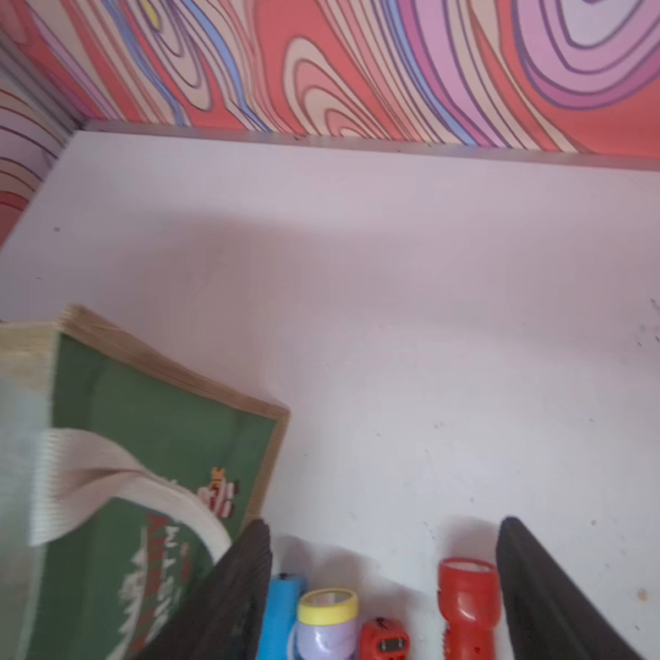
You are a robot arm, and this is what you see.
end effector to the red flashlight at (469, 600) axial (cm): 9
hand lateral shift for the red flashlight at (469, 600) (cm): right 6
